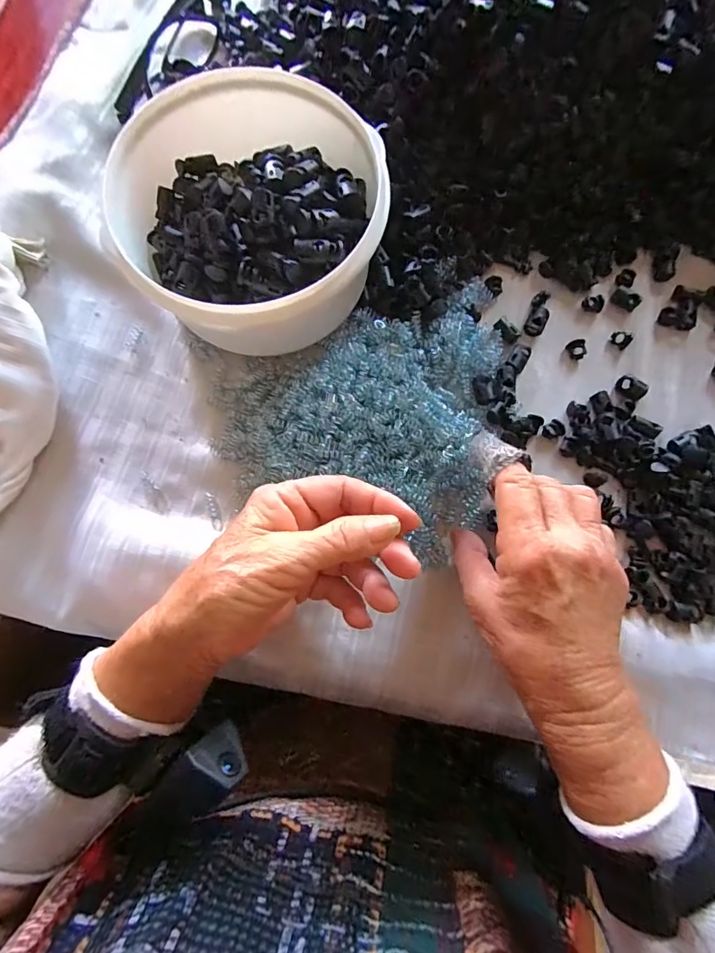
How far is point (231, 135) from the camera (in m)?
0.251
